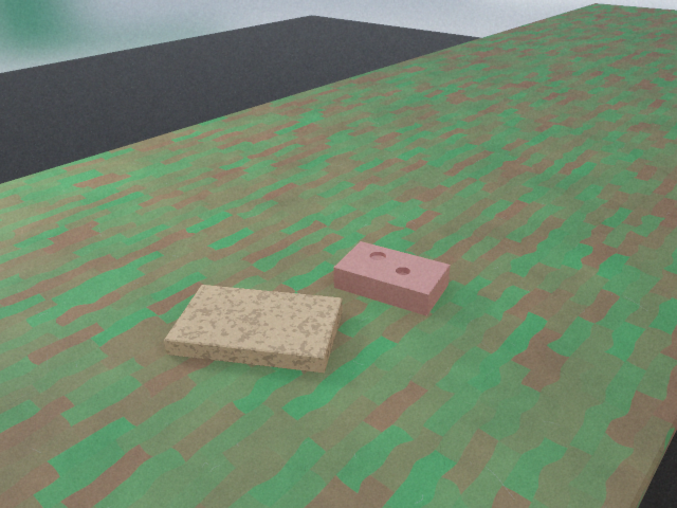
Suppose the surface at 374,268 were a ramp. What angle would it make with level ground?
~0°
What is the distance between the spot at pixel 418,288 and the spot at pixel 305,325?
~0.085 meters
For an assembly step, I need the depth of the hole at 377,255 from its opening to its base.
~0.003 meters
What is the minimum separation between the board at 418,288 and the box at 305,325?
~0.025 meters
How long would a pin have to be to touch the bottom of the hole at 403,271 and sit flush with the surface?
~0.005 meters
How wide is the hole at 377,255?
~0.013 meters
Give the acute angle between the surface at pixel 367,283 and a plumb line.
~1°
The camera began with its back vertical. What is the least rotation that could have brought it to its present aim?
~31°
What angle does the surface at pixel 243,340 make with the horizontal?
~0°
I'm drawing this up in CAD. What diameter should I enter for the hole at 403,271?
~0.011 meters
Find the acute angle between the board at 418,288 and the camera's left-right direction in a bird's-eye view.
~29°
